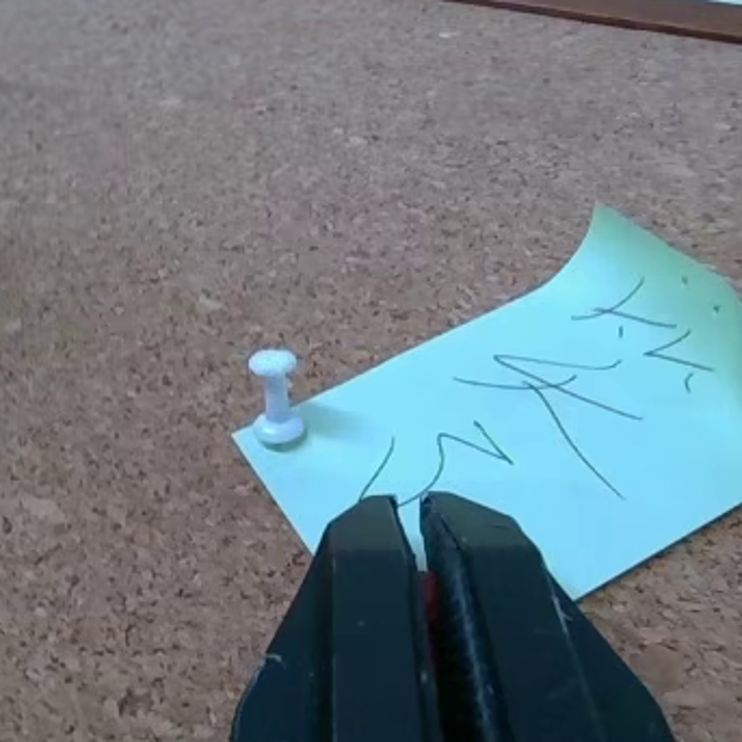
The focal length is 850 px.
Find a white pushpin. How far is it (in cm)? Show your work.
Pixel: (277, 396)
Opposite edges: (272, 348), (279, 448)
Apparent span = sqrt((279 - 272)**2 + (448 - 348)**2) = 100 px
Actual span ~ 1.5 cm
Distance = focal length * actual span / apparent span = 850 * 1.5 / 100 = 12.8 cm
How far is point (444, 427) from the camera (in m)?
0.126
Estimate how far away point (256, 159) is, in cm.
18.7
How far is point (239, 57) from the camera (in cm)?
22.6
